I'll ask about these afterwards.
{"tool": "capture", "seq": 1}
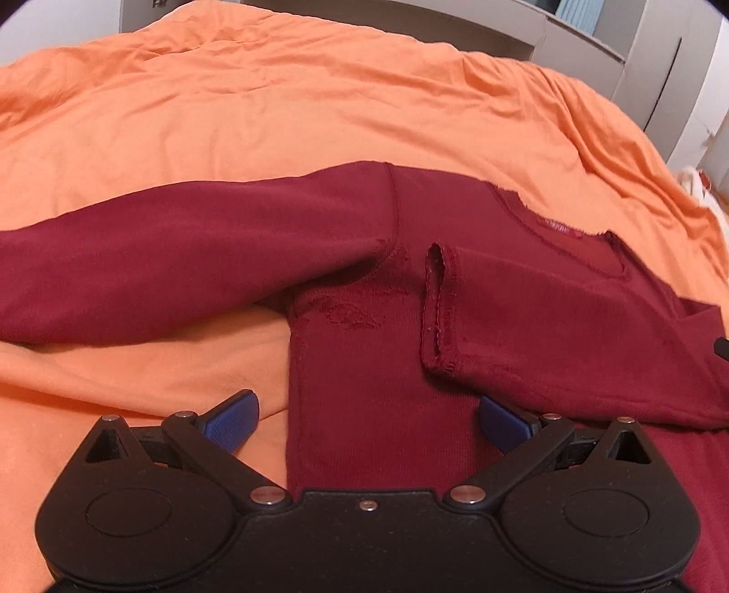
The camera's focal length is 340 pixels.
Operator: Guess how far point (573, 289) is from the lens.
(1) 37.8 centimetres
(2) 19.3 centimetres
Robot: 2
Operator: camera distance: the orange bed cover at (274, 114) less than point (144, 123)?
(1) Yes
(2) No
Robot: 2
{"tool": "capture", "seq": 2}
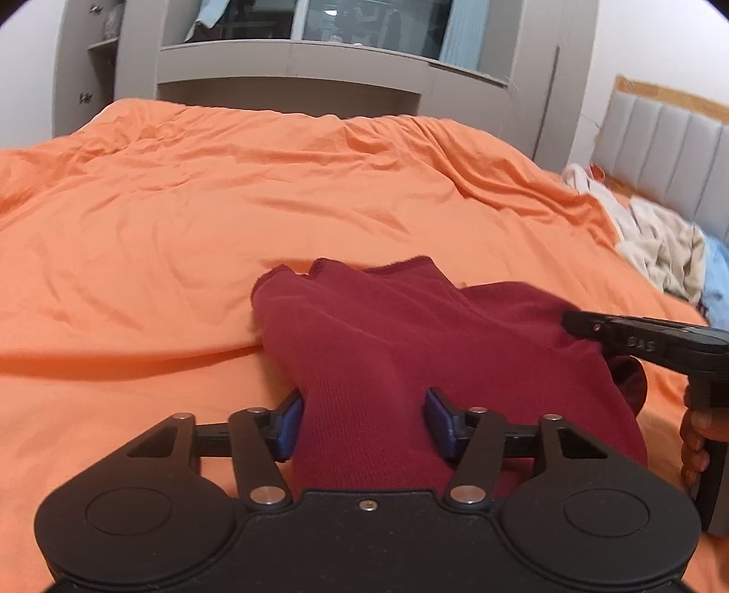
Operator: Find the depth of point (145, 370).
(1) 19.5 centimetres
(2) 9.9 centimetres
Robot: 1
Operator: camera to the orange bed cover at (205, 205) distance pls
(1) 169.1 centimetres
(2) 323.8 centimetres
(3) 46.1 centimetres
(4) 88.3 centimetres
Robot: 3
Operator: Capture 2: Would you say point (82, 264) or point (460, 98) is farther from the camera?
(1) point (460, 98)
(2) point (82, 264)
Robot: 1
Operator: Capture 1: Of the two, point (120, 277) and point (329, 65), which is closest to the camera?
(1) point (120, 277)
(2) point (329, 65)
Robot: 1
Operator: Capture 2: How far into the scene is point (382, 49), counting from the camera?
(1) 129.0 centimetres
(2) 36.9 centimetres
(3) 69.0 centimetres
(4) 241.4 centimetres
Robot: 1
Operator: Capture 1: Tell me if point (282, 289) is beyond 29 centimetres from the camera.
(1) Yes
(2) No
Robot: 2
